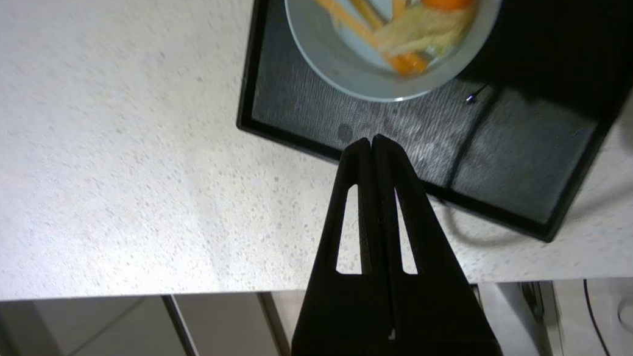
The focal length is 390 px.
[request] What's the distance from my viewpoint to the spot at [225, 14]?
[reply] Around 30.1 cm
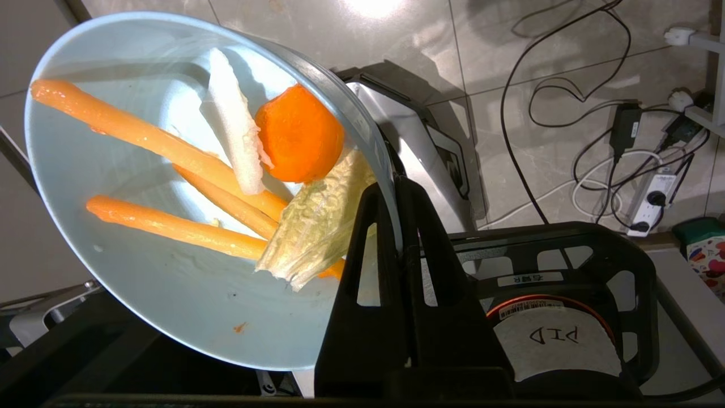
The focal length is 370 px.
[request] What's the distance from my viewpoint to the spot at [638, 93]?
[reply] Around 91.9 cm
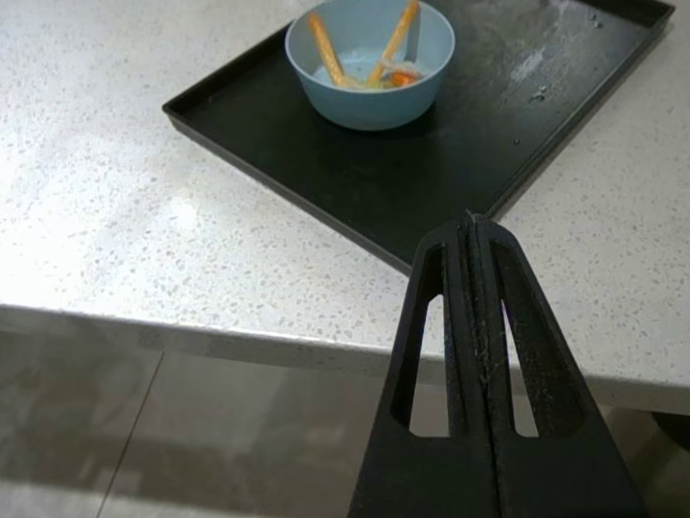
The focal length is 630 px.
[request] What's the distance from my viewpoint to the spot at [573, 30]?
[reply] Around 50.9 cm
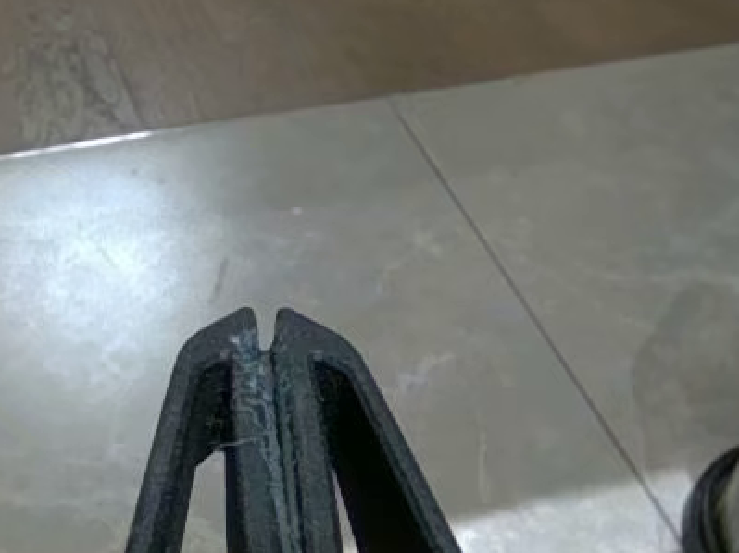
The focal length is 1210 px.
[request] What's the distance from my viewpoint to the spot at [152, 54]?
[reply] Around 142.8 cm
